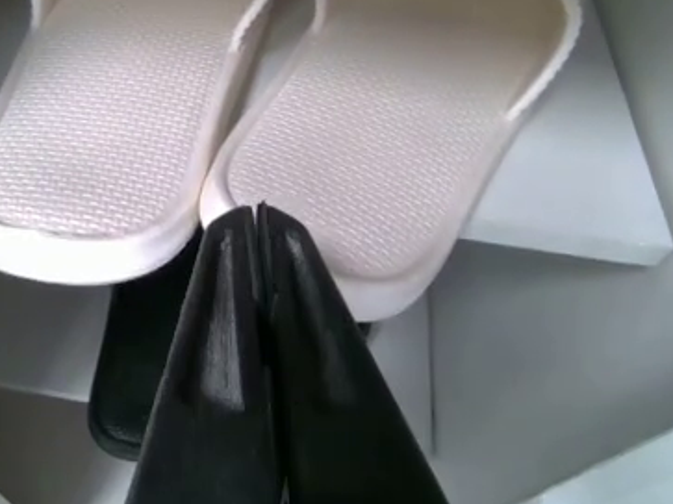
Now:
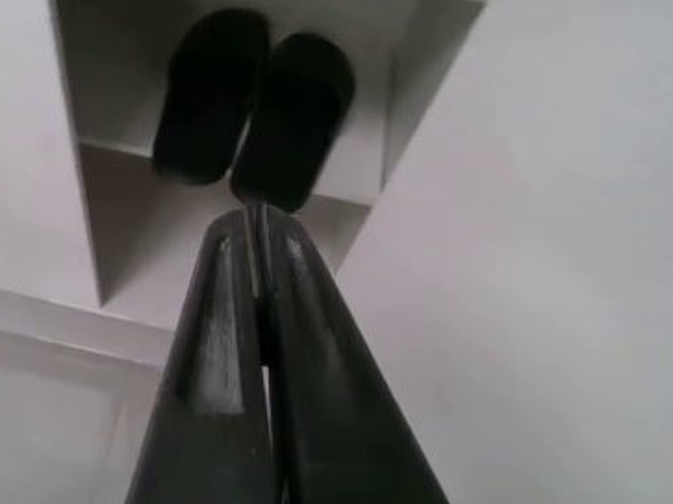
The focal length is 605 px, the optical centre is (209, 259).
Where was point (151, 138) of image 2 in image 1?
[91, 336]
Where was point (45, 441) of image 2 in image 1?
out of view
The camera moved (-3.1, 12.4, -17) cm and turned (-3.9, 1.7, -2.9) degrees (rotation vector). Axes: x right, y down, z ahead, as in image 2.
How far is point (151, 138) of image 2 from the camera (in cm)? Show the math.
In image 1: (91, 336)
Lens distortion: small
Without the rotation = (91, 336) rotated by (3.9, -1.7, 2.9) degrees = (70, 288)
Disparity in y = 288 - 138 = 150 px
Pixels from centre = 288 - 259 = 29 px
Depth = (focal length * move down - pixels from centre * move ahead) / disparity = (605 * 12.4 - 29 * (-17)) / 150 = (7502 - (-493)) / 150 = 7995 / 150 = 53.3 cm
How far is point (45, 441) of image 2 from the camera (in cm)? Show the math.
In image 1: out of view, so can't triangulate
Depth ≈ 73.9 cm
